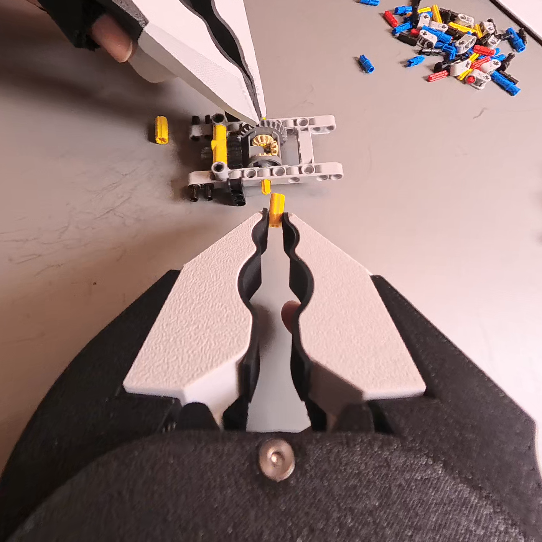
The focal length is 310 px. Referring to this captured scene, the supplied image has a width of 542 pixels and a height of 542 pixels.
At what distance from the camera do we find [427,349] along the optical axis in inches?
2.88

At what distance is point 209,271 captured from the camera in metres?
0.097

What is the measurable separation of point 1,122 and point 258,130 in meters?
0.157

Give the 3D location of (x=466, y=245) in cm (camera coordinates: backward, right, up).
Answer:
(-18.4, 11.8, 1.7)

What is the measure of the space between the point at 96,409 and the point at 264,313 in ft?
0.350

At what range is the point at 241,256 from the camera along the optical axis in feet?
0.336

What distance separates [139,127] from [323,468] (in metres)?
0.206

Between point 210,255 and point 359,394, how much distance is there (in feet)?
0.202

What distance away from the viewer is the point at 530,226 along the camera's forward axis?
0.625 feet

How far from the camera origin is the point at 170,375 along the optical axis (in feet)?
0.226

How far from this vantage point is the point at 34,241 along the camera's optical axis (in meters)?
0.167

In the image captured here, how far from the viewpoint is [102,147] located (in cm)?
18.4

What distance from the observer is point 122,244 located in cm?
17.0

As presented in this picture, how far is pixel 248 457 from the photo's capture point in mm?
53

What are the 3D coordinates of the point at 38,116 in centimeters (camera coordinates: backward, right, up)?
(-18.6, -14.4, 9.7)

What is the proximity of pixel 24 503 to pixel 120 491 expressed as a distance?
16 mm

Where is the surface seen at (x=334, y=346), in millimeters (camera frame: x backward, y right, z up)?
(-74, 15, -17)
